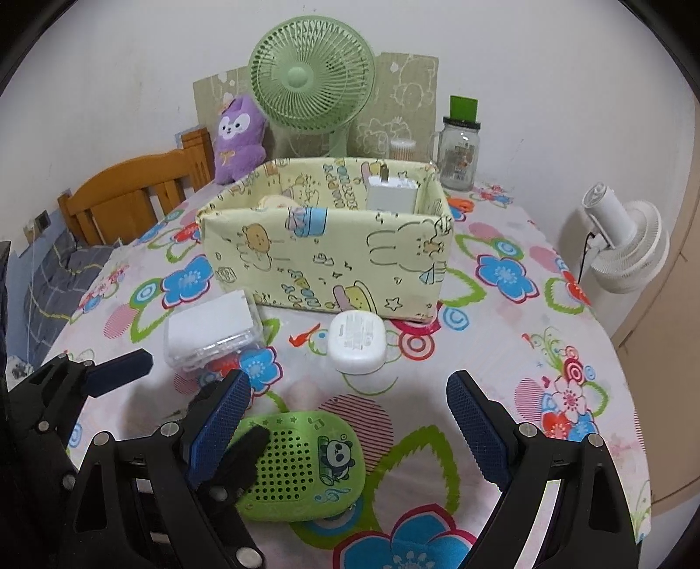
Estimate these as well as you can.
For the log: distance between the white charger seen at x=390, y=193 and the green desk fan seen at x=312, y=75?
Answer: About 25.0 centimetres apart.
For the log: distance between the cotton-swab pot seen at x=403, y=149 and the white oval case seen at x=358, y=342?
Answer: About 45.1 centimetres apart.
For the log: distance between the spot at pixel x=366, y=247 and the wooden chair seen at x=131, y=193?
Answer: About 91.5 centimetres apart.
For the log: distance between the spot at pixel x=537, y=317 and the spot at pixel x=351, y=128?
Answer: About 54.5 centimetres apart.
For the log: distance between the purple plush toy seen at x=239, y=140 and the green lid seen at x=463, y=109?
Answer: About 45.4 centimetres apart.
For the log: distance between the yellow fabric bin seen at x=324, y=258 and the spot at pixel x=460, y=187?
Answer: About 39.2 centimetres apart.
